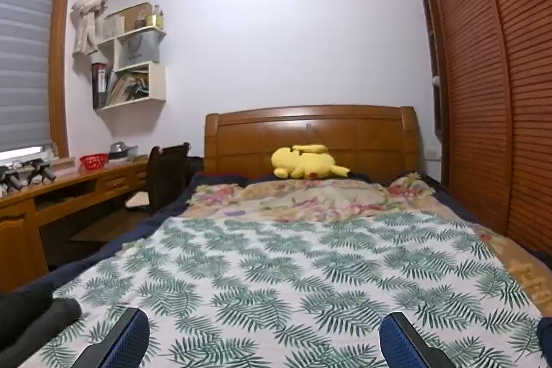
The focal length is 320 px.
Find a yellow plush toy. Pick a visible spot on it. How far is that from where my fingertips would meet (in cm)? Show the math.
Where the fingertips would meet: pixel (266, 312), depth ≈ 12.9 cm
Yellow plush toy: pixel (311, 161), depth ≈ 187.0 cm
Forward = object depth - fingertip depth = 187.0 - 12.9 = 174.1 cm
Right of the fingertips ≈ 28.5 cm
Down from the fingertips ≈ -41.9 cm
Total distance = sqrt(forward^2 + right^2 + down^2) = sqrt(174.1^2 + 28.5^2 + (-41.9)^2) = 181.3 cm
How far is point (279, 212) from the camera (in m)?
1.485
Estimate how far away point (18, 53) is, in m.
1.321
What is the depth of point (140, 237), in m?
1.198
